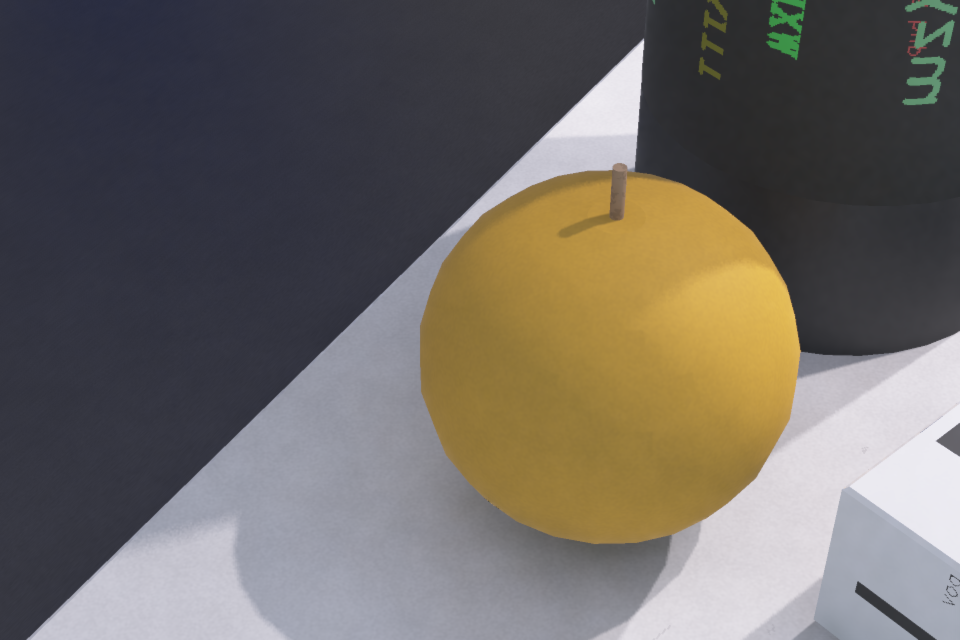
Q1. Give me the range from the camera to the surface at (794, 203).
A. 311 mm B. 145 mm
A1. A. 311 mm

Q2. What's the z-distance of the surface at (431, 309) from the camera?
A. 276 mm B. 427 mm C. 661 mm
A2. A. 276 mm

Q3. Which one is less deep in the scene, the surface at (351, 348) or the surface at (313, 584)?
A. the surface at (313, 584) B. the surface at (351, 348)
A3. A. the surface at (313, 584)

Q4. Let me know the depth of the surface at (759, 490).
A. 304 mm B. 141 mm
A4. A. 304 mm

Q5. Does the camera see the surface at (634, 98) at a greater distance than the surface at (460, 482)?
A. No B. Yes
A5. B. Yes

